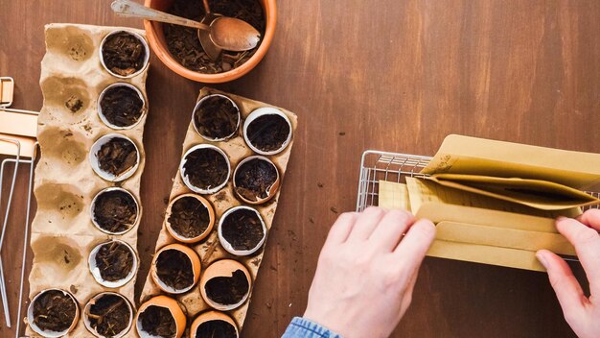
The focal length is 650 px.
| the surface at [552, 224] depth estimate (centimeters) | 50.9 |
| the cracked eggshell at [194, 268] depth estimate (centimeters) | 58.5 |
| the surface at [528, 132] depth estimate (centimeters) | 62.0 |
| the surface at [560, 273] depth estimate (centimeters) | 51.1 |
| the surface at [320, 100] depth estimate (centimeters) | 61.9 |
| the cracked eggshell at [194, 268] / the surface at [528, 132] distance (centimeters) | 33.9 |
